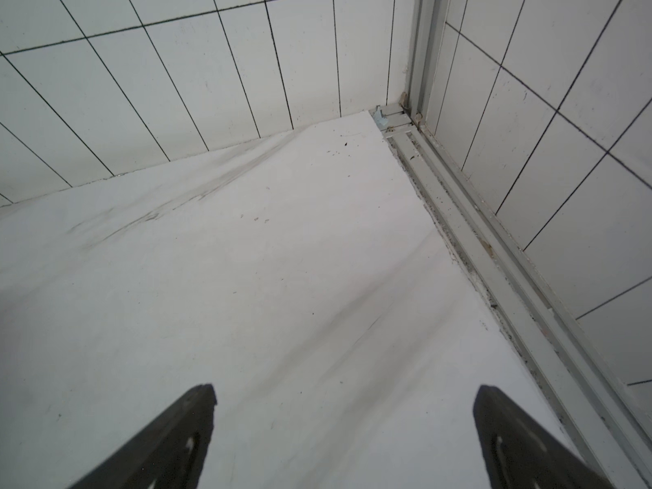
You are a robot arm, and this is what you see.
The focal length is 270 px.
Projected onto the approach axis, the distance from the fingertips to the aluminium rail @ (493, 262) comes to 172 mm.
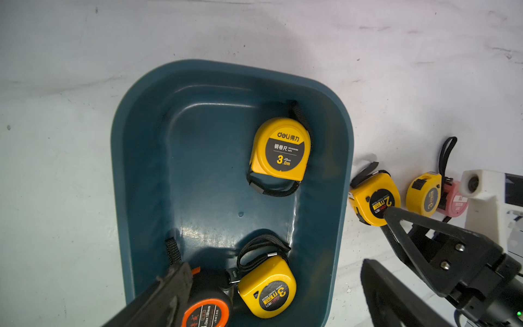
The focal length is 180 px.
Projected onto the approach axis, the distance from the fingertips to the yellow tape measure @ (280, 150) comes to 95 mm.
